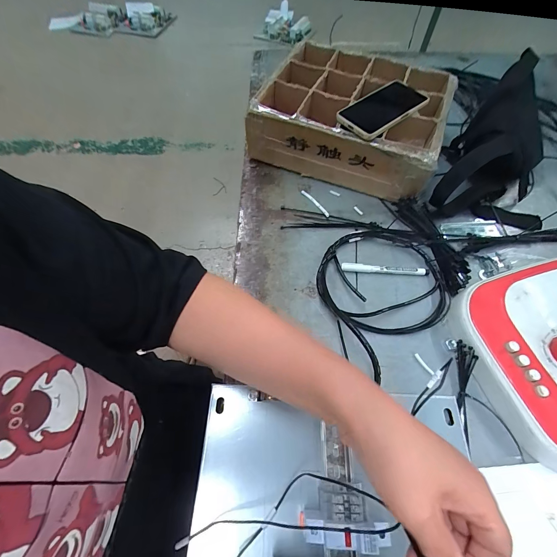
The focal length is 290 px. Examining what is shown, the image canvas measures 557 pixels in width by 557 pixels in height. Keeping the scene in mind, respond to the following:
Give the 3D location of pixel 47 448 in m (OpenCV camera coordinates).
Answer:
(-0.127, 0.093, 0.157)

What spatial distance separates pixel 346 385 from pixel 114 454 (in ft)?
0.59

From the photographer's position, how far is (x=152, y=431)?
364mm

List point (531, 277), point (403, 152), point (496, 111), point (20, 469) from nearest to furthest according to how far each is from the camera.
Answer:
point (20, 469)
point (531, 277)
point (403, 152)
point (496, 111)

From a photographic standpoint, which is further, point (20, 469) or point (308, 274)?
point (308, 274)

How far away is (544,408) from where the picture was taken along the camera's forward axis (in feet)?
1.10

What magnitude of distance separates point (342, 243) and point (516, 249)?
0.989 ft

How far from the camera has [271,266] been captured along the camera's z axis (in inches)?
18.41

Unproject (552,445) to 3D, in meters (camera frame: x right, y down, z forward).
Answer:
(0.305, 0.186, 0.319)

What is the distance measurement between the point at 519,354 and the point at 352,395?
11.37 inches

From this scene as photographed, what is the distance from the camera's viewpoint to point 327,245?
18.86 inches

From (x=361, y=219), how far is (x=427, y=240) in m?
0.11

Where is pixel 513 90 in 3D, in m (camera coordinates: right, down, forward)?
(0.437, -0.350, 0.533)

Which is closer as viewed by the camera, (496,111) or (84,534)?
(84,534)

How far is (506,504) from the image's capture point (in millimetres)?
318

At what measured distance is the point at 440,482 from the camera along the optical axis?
0.17m

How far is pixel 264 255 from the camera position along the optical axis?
475 millimetres

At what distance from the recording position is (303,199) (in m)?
0.53

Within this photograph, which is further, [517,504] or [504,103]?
[504,103]

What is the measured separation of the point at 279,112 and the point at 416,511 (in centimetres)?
53.4

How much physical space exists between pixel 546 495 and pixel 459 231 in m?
0.38

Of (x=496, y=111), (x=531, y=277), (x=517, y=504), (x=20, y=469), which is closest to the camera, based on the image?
(x=20, y=469)

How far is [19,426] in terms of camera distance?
0.15 meters
